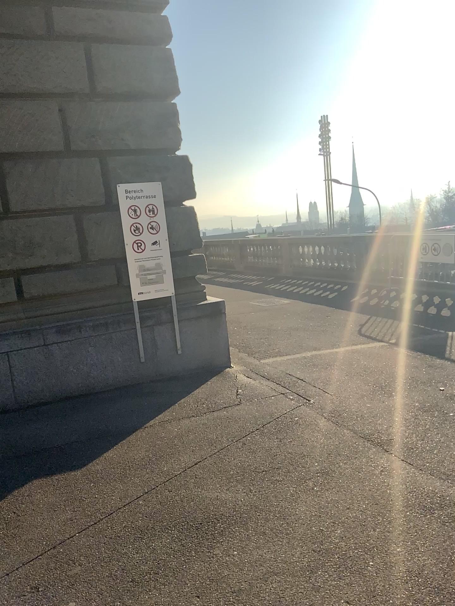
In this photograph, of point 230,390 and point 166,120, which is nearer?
point 230,390

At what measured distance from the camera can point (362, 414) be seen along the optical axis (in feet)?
12.7

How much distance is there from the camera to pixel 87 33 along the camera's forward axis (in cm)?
456

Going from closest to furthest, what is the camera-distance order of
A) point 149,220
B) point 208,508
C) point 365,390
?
1. point 208,508
2. point 365,390
3. point 149,220

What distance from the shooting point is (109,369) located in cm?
484

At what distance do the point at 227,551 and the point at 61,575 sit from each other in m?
0.76

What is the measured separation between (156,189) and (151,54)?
4.26ft

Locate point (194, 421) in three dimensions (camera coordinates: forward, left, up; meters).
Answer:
(3.92, 0.25, -0.97)

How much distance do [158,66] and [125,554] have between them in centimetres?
424

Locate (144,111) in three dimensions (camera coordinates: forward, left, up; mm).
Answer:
(4840, 787, 1781)

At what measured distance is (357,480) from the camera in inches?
114

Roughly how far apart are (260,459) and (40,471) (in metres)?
1.43

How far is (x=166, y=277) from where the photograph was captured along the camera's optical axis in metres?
4.88

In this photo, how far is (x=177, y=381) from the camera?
492 cm

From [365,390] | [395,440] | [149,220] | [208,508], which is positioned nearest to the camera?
[208,508]

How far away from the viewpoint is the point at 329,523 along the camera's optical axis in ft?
8.25

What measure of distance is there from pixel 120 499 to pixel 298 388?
2136 millimetres

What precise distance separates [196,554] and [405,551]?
0.95 m

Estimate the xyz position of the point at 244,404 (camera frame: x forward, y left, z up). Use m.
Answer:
(4.21, -0.15, -0.91)

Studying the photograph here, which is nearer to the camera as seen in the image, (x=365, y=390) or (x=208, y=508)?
(x=208, y=508)

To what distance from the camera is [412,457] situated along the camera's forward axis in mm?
3166

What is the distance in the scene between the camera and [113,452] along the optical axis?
3.46 meters
